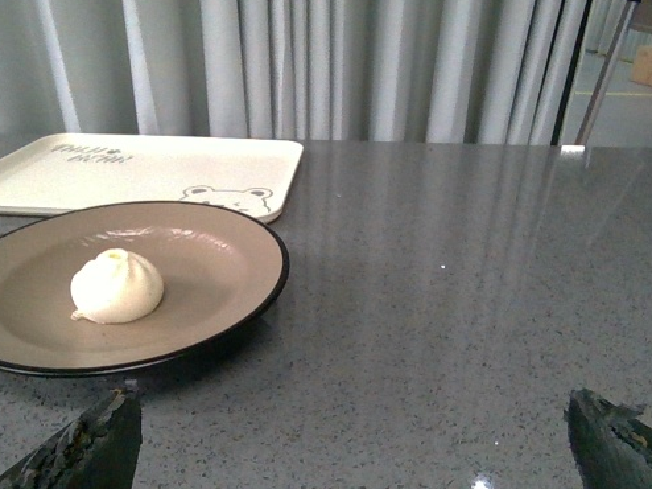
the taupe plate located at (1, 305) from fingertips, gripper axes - 200 mm left, 109 mm down, 207 mm forward
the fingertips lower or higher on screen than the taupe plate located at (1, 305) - lower
